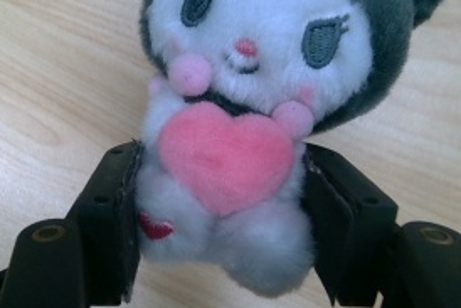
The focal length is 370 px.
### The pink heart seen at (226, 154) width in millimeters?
My estimate is 25 millimetres.

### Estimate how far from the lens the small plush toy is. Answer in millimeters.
Estimated at 72 millimetres.

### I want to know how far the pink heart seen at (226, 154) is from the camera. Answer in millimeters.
Maybe 72 millimetres.

